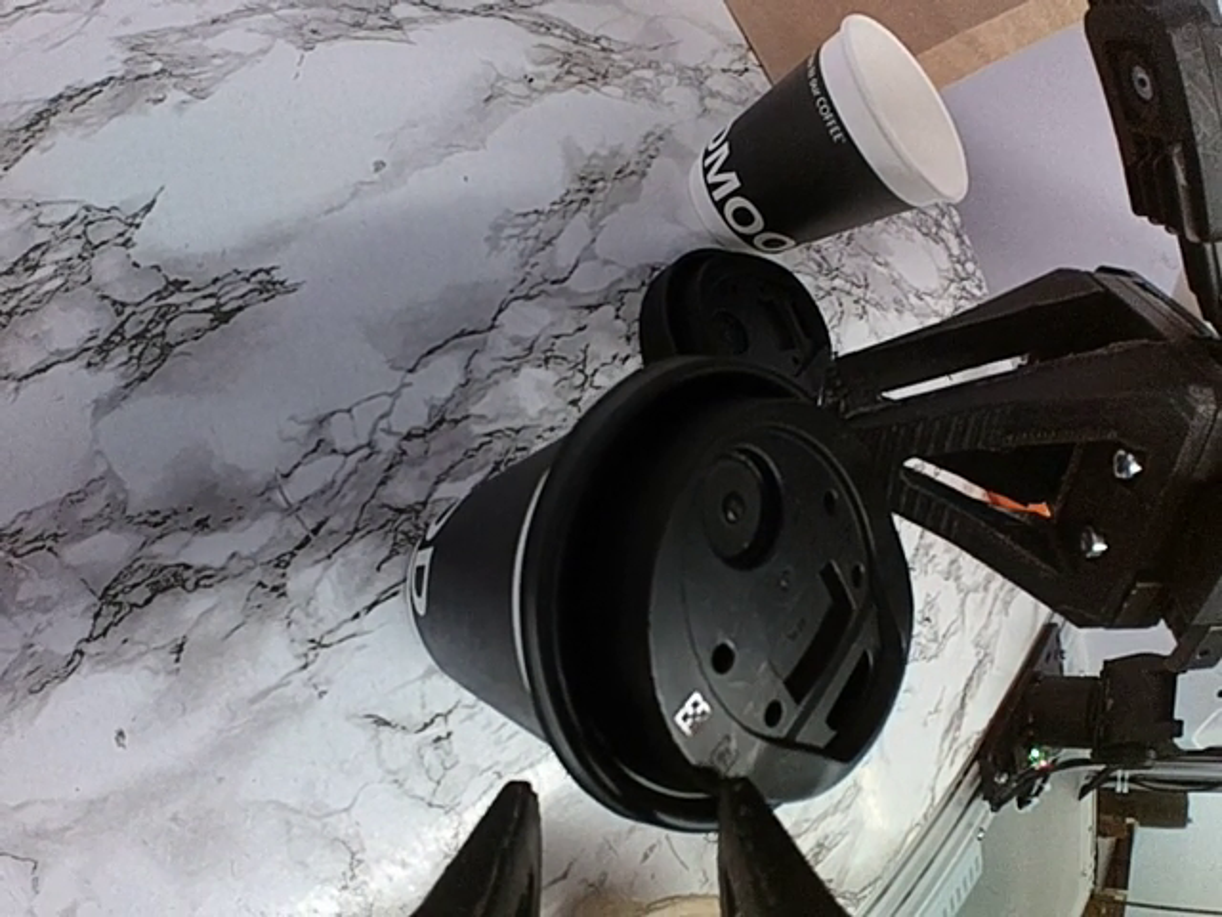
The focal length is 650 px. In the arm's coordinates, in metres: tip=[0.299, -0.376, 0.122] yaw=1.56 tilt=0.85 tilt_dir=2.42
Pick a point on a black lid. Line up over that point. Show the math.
Black lid: at (718, 304)
Going straight down, the gripper lands at: (628, 806)
Error right in the image ≈ 0.108 m
Error up in the image ≈ 0.144 m
Image right, in the arm's axes = (cos(yaw), sin(yaw)) = (cos(1.56), sin(1.56)) = (0.011, 1.000)
Image up, in the arm's axes = (-sin(yaw), cos(yaw)) = (-1.000, 0.011)
Move = error right × image right + error up × image up = 0.108 × (0.011, 1.000) + 0.144 × (-1.000, 0.011) = (-0.143, 0.110) m
Target = tip + move = (0.299, -0.376) + (-0.143, 0.110) = (0.156, -0.266) m
Distance to move = √((-0.143)² + 0.110²) = 0.180 m
Lined up to begin with (within 0.02 m)? 0.180 ≥ 0.02, so no
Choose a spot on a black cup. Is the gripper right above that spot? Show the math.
Black cup: at (676, 593)
Going straight down, the gripper lands at: (628, 806)
Error right in the image ≈ 0.002 m
Error up in the image ≈ 0.035 m
Image right, in the arm's axes = (cos(yaw), sin(yaw)) = (cos(1.56), sin(1.56)) = (0.011, 1.000)
Image up, in the arm's axes = (-sin(yaw), cos(yaw)) = (-1.000, 0.011)
Move = error right × image right + error up × image up = 0.002 × (0.011, 1.000) + 0.035 × (-1.000, 0.011) = (-0.035, 0.002) m
Target = tip + move = (0.299, -0.376) + (-0.035, 0.002) = (0.264, -0.374) m
Distance to move = √((-0.035)² + 0.002²) = 0.035 m
Lined up (within 0.02 m)? 0.035 ≥ 0.02, so no
